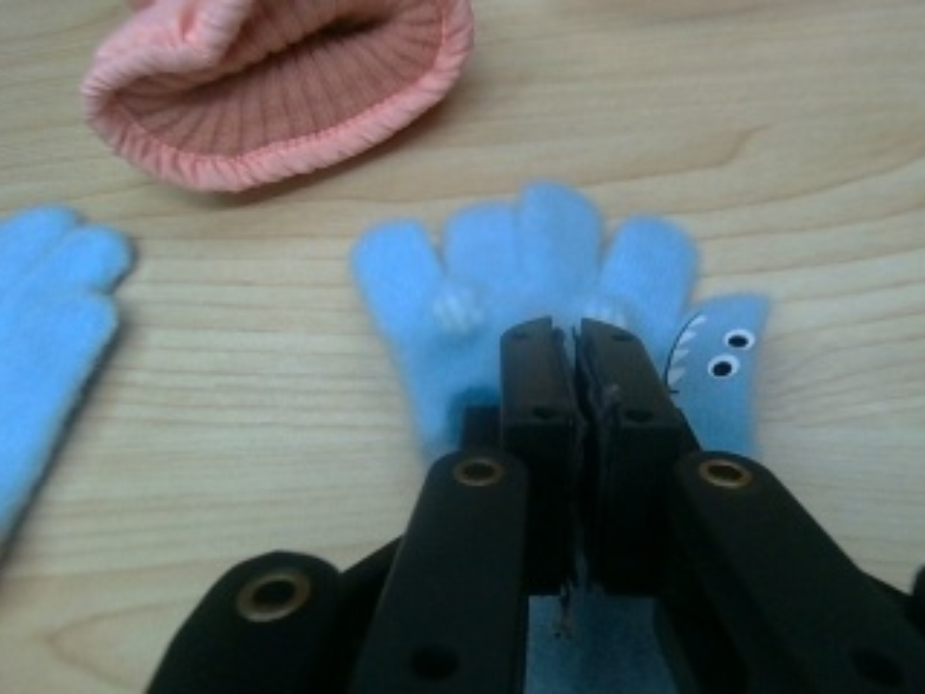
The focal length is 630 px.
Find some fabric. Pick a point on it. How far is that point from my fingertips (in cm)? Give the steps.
Where the fingertips would meet: pixel (551, 383), depth ~ 11.2 cm
Fabric: pixel (244, 91), depth ~ 15.8 cm
Ahead = object depth - fingertip depth = 15.8 - 11.2 = 4.6 cm
Right of the fingertips ~ -7.4 cm
Down from the fingertips ~ -7.1 cm
Total distance = sqrt(ahead**2 + right**2 + down**2) = sqrt(4.6**2 + (-7.4)**2 + (-7.1)**2) = 11.2 cm
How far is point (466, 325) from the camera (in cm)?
11.6
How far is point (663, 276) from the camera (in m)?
0.131
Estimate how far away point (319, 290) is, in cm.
16.0
